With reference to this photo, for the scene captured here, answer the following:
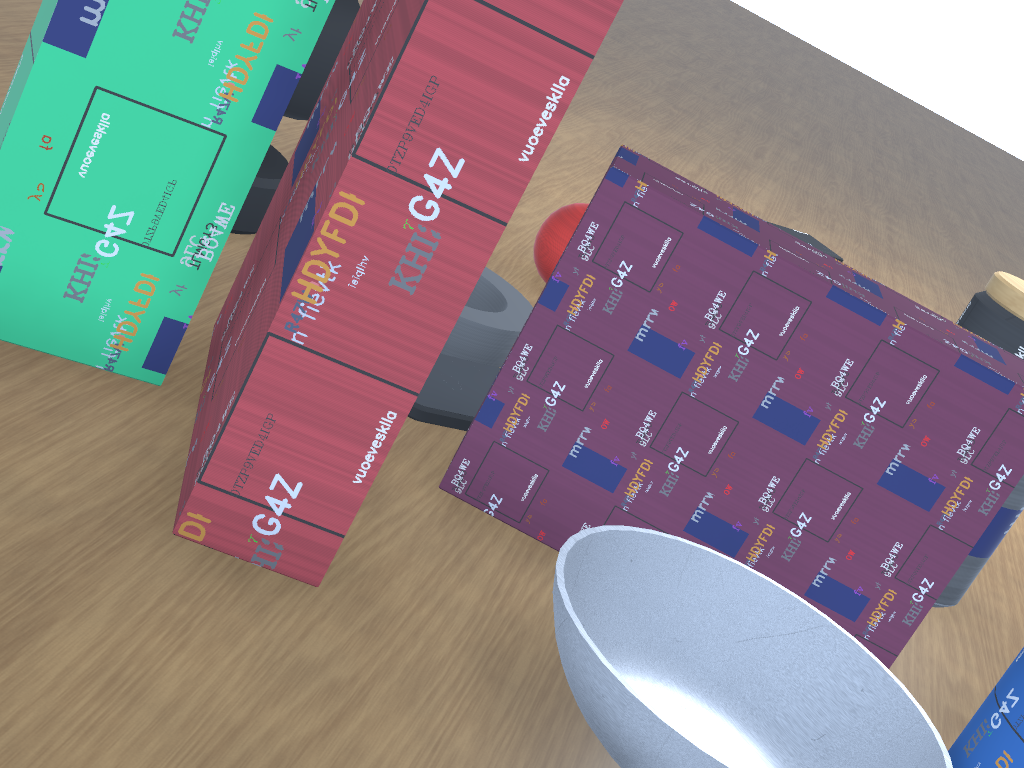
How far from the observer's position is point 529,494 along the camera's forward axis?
66.7 centimetres

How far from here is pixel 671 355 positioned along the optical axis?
0.640 meters

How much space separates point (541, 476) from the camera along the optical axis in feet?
2.178

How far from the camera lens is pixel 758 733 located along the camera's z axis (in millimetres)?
601

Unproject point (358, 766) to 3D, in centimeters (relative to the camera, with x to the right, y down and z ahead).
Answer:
(-4.7, 11.8, 47.0)

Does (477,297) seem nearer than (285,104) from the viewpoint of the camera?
No

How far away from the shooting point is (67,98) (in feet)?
1.841

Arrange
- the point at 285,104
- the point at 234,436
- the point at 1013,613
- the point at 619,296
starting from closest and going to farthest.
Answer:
the point at 234,436 < the point at 285,104 < the point at 619,296 < the point at 1013,613

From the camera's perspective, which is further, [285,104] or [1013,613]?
[1013,613]

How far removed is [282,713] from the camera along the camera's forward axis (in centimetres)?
47.5

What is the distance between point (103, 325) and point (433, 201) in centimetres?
18.3

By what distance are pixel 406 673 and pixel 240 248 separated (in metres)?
0.354

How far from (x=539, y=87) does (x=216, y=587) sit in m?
0.200

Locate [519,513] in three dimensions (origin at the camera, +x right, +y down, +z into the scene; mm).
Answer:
(3, 57, 671)

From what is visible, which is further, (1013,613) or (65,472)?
(1013,613)

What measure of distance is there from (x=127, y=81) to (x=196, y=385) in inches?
5.53

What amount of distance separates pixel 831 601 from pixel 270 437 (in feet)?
0.896

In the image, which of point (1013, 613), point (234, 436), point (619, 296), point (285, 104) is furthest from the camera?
point (1013, 613)

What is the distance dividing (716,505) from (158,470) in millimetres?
238

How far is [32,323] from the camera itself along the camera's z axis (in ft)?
1.968

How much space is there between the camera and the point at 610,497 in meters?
0.662

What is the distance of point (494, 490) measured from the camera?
66.9 centimetres

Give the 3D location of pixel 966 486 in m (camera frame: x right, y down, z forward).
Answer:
(0.191, 0.043, 0.639)
